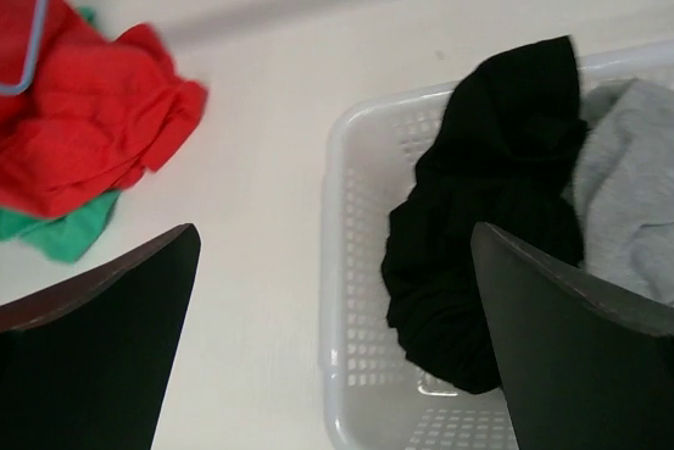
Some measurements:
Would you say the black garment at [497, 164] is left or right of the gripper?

right

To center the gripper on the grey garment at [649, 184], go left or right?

right

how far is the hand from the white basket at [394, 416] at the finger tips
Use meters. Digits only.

0.247

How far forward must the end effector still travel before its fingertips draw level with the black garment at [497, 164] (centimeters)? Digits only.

13.6

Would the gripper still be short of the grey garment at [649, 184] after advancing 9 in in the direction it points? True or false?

False.

